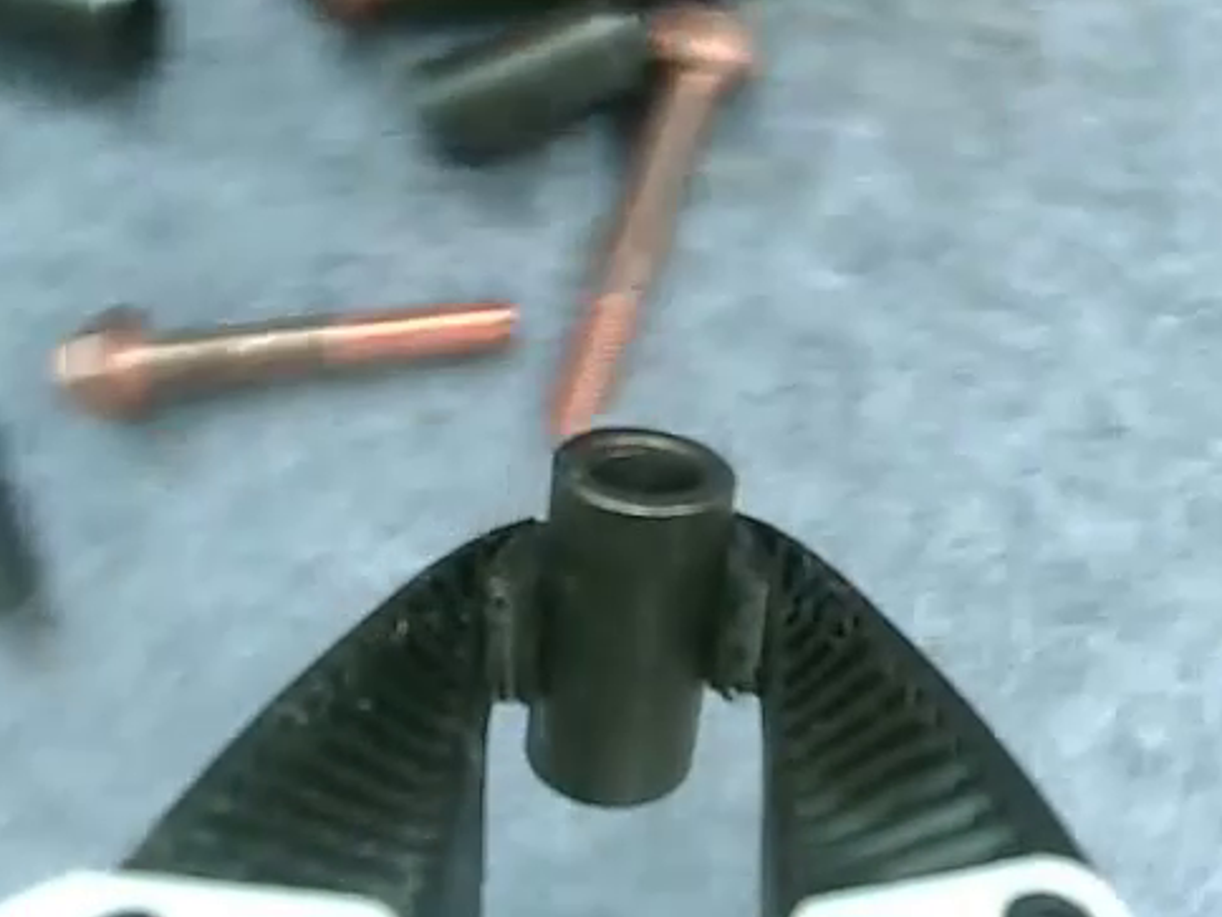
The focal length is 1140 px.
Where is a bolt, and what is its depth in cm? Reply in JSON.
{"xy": [708, 49], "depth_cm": 17.2}
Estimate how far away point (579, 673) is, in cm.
10.6
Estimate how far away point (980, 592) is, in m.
0.20
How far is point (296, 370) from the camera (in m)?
0.19
